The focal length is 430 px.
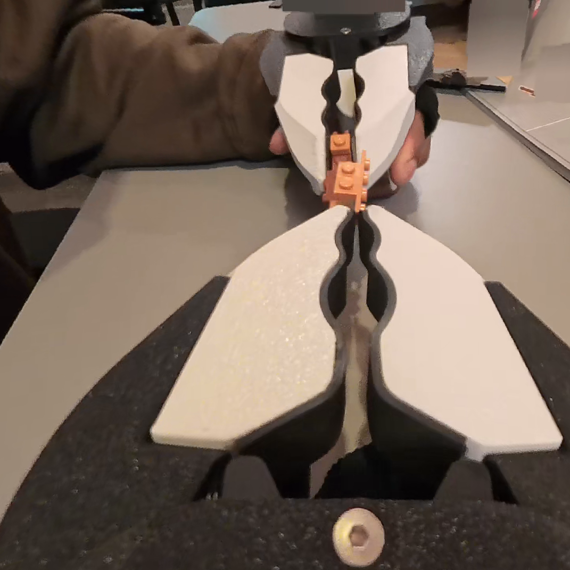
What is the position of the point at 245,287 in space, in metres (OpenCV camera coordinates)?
(-0.007, -0.001, 0.096)

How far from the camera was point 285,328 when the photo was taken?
86 mm

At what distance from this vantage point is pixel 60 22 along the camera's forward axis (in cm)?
35.0

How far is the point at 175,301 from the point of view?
0.926 ft

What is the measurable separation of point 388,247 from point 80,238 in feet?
0.958

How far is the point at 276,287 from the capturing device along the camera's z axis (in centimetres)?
9.5

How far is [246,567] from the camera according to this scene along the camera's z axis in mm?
52

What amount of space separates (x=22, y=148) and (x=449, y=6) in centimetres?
50.1

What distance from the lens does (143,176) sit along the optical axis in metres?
0.376

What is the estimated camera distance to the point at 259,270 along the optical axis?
100 mm

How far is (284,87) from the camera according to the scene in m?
0.202

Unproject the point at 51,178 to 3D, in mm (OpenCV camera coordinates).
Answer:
(-204, -103, 424)

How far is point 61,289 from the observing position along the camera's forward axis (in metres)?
0.311

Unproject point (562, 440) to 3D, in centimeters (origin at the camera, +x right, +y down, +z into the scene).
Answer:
(4.2, 2.3, 6.1)
